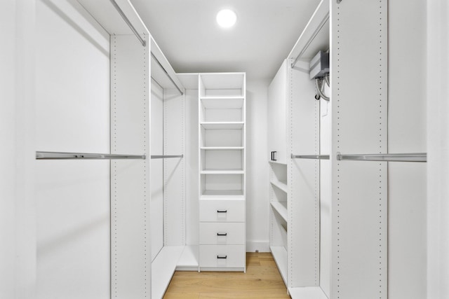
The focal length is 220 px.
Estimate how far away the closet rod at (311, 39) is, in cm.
149.4
